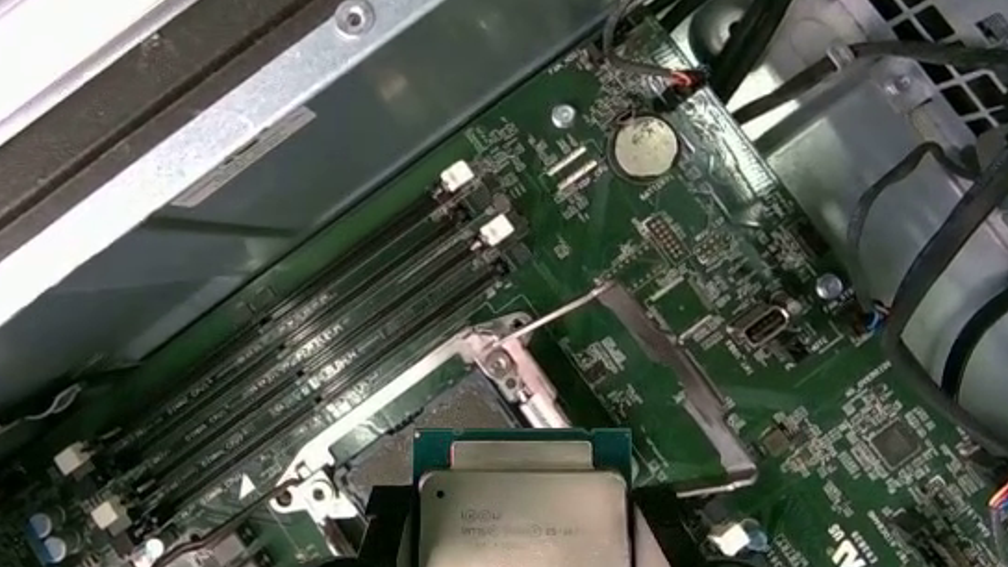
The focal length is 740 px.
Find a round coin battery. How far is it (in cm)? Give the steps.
Position in the image: (640, 143)
Edge pixels: (608, 148), (679, 148)
Size in the image = 679 - 608 = 71 px
True size ~ 2.2 cm
Distance = focal length * true size / size in the image = 740 * 2.2 / 71 = 22.9 cm
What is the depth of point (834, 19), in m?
0.255
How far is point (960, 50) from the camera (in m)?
0.218
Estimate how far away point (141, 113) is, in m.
0.091
